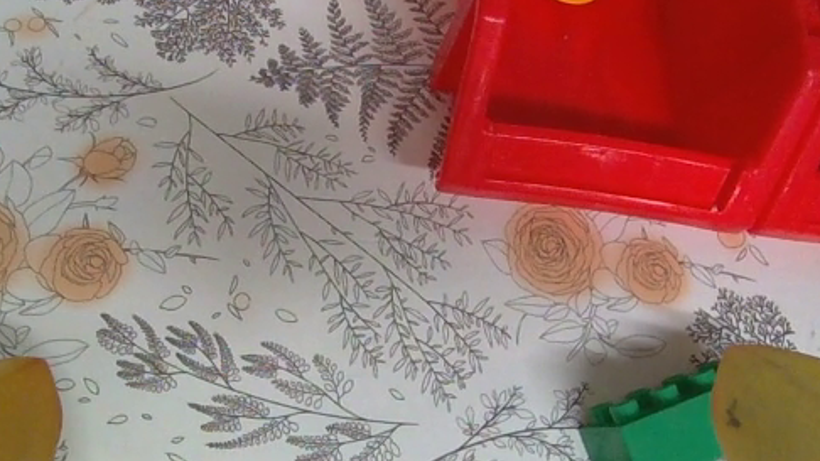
Prompt: What lateral offset separates the green brick seen at (653, 428) from the gripper's fingertips? Reply in plain English.
Response: 8.7 centimetres right to line up with the green brick seen at (653, 428).

Prompt: Would the green brick seen at (653, 428) remain out ahead of the end effector after it moves 10 centimetres forward?
Response: no

